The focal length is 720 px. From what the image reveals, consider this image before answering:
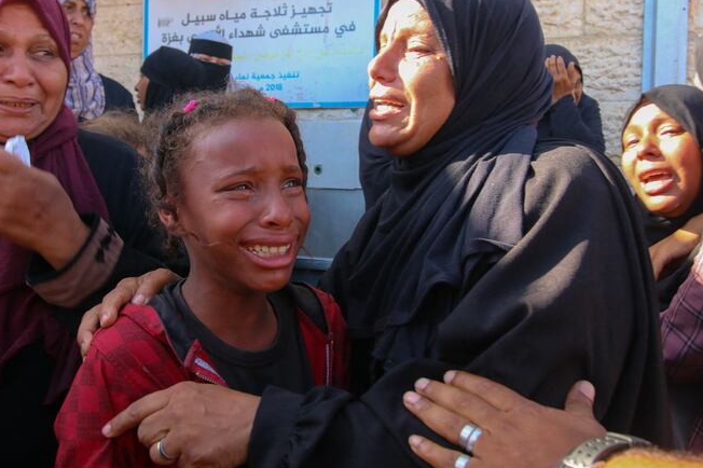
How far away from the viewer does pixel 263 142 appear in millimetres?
1677

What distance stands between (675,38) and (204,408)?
3.84m

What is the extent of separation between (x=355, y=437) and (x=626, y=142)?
2.23 meters

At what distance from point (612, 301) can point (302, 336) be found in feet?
2.46

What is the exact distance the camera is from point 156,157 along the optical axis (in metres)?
1.82

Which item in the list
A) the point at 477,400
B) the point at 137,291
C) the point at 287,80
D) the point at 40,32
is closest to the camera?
the point at 477,400

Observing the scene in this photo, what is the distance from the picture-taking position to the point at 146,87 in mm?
4449

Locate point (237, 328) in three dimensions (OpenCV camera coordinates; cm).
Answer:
(-27, 23, 171)

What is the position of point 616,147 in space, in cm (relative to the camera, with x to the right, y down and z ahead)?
(162, -53, 443)

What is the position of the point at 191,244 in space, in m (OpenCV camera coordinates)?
(-0.39, 0.03, 1.75)

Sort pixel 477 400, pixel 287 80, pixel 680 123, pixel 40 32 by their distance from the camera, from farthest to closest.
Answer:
pixel 287 80, pixel 680 123, pixel 40 32, pixel 477 400

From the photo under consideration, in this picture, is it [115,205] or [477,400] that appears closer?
[477,400]

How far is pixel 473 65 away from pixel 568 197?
0.51 m

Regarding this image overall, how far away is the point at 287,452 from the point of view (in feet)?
4.53

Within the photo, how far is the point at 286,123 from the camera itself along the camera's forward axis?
185 cm

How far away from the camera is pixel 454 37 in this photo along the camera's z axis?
5.87 ft

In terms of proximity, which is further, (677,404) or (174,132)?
(677,404)

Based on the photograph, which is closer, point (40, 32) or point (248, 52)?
point (40, 32)

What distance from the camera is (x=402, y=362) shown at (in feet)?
4.88

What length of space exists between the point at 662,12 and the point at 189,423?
390 centimetres

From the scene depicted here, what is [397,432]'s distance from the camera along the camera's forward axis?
138 centimetres

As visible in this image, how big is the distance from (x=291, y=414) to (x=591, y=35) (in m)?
3.75

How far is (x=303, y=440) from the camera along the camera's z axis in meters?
1.38
